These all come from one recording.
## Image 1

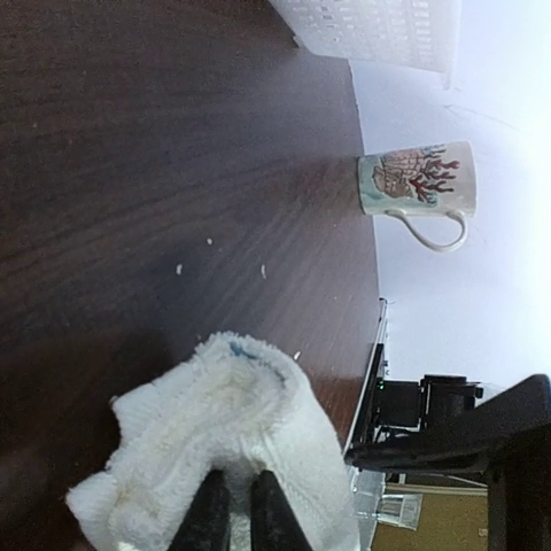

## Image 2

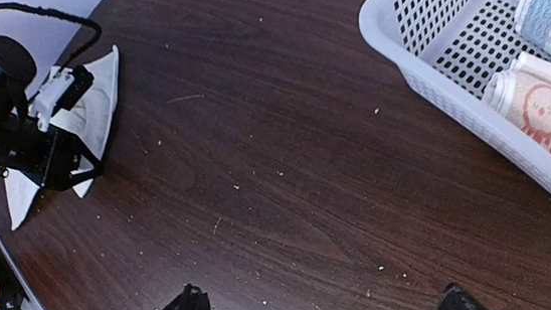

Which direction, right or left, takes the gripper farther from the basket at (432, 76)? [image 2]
Left.
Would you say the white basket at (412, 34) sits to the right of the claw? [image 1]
Yep.
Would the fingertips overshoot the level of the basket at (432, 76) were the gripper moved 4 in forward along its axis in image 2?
Nope.
